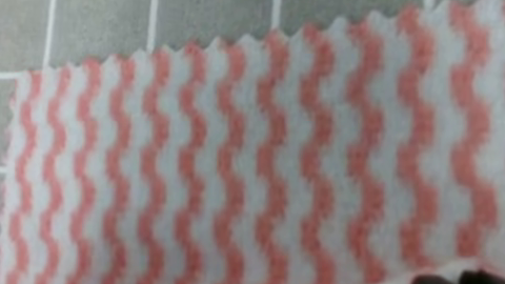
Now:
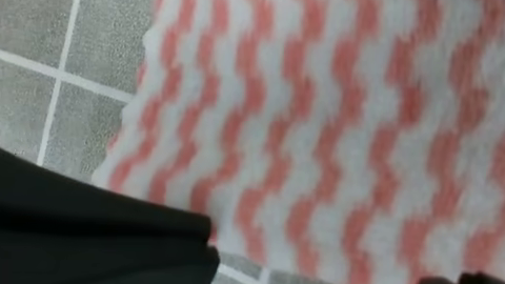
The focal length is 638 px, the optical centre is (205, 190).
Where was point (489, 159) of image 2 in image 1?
[253, 244]
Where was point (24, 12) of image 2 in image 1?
out of view
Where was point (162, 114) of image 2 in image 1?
[18, 273]
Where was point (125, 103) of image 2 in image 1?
out of view
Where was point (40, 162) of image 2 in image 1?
out of view
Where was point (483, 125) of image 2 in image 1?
[244, 221]
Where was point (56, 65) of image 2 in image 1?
out of view
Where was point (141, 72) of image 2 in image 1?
out of view
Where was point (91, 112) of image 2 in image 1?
out of view
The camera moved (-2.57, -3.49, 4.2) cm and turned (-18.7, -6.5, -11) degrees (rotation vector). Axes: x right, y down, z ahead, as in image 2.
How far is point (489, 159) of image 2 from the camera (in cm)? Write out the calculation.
Match in image 1: (253, 244)
Lens distortion: small
Corrected for the turn = (253, 244) rotated by (18.7, 6.5, 11) degrees = (338, 49)
Shift in x = 338 − 489 = -151 px
Pixels from centre = 338 − 205 = 133 px
Depth = (focal length × move right − pixels from centre × move ahead) / shift = (638 × (-2.57) − 133 × 4.2) / (-151) = (-1639.66 − 558.6) / (-151) = -2198.26 / (-151) = 14.6 cm
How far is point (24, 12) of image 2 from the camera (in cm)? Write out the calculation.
Match in image 1: out of view, so can't triangulate
Depth ≈ 23.1 cm
